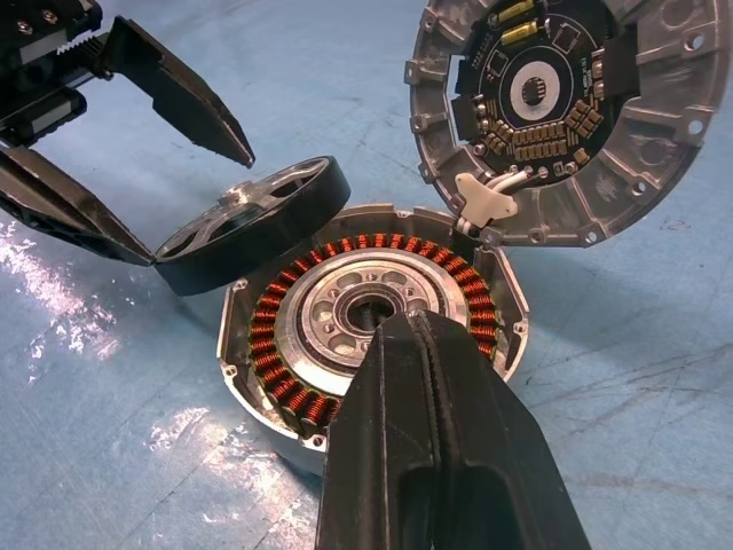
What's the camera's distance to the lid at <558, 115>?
I'd estimate 5.0 inches.
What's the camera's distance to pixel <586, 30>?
I'd estimate 4.5 inches.
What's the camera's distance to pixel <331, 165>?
I'd estimate 6.6 inches.
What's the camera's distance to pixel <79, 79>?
I'd estimate 7.3 inches.
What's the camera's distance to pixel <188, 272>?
I'd estimate 6.1 inches.
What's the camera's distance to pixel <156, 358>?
I'd estimate 7.0 inches.
